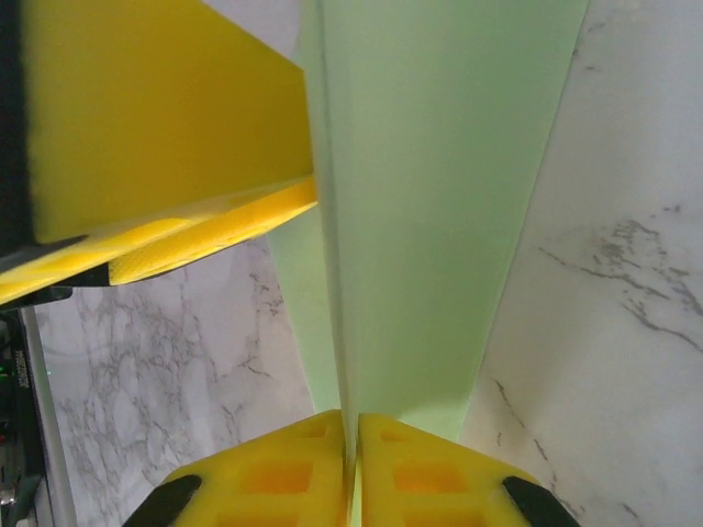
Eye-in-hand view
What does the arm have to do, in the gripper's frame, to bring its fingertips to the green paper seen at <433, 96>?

1.9 centimeters to the right, 6.6 centimeters up, 4.3 centimeters forward.

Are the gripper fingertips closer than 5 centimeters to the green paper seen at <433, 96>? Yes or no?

No.

